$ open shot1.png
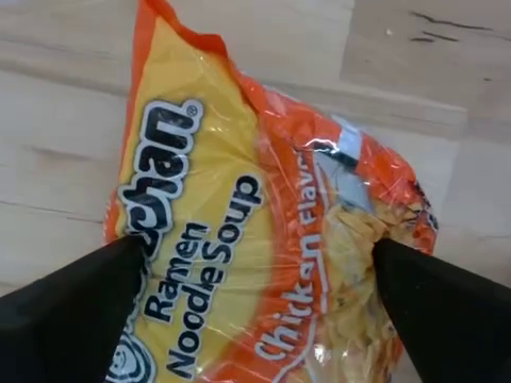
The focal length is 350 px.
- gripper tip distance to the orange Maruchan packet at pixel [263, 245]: 12 millimetres
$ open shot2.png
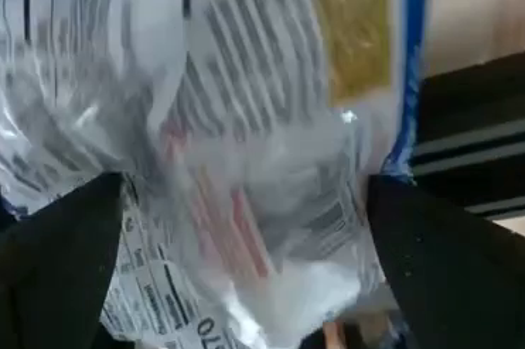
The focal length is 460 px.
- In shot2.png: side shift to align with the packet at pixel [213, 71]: 9 millimetres to the left
